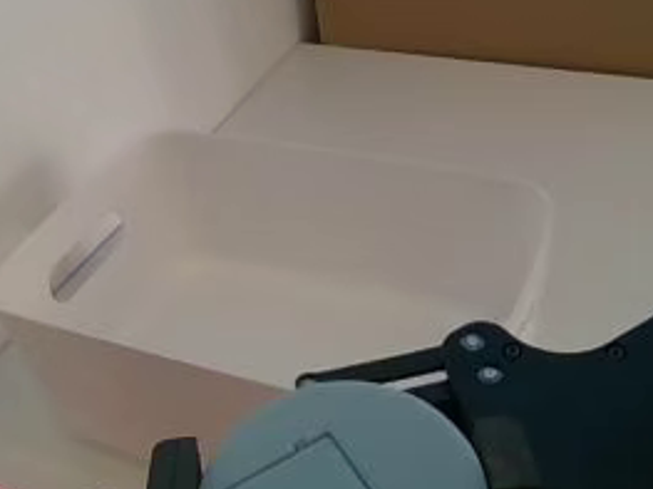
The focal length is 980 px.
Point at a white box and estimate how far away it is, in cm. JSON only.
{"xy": [227, 266], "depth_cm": 72.1}
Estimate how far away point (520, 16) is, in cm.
89.9
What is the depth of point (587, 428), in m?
0.219
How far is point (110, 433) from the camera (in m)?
0.586
